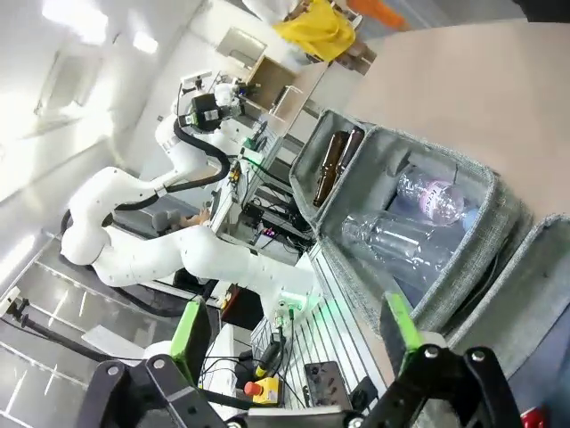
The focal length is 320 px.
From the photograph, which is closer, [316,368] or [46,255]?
[316,368]

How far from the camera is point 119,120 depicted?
431.3cm

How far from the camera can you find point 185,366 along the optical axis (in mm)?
104

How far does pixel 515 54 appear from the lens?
37.9cm

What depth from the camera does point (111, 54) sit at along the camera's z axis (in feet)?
9.51

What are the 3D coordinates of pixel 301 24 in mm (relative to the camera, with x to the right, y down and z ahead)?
(104, -1268, 1827)

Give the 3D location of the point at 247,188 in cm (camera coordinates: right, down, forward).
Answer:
(-25.7, -21.9, 216.2)

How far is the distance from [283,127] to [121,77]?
2.84m

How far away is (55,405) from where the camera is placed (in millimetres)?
2081

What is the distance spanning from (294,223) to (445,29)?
201.1cm

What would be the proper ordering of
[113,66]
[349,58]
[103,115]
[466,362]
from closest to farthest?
[466,362]
[349,58]
[113,66]
[103,115]

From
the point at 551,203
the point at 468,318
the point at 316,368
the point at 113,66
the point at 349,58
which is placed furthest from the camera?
the point at 113,66

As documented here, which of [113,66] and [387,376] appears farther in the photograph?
[113,66]

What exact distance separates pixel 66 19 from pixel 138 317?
10.629 feet

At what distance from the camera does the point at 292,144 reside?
6.975ft

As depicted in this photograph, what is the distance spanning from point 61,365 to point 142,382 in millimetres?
3412

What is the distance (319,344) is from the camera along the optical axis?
0.78 m

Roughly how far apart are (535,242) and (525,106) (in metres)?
0.26

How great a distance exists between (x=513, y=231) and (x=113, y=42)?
376.8 cm

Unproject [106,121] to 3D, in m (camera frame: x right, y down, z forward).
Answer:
(-2.440, -1.354, 3.813)

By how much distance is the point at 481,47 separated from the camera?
0.46 metres

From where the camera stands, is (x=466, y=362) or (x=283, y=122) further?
(x=283, y=122)

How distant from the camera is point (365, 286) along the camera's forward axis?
0.44 m
